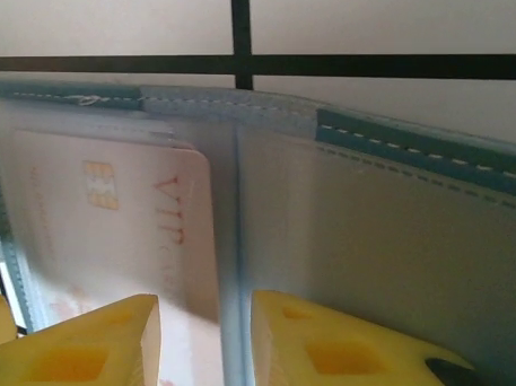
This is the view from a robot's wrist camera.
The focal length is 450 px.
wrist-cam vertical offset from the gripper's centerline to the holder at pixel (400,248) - 0.02 meters up.
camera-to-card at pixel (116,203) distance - 0.10 meters.
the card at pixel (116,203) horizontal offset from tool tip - 0.02 meters to the left.
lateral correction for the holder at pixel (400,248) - 0.03 meters to the right.
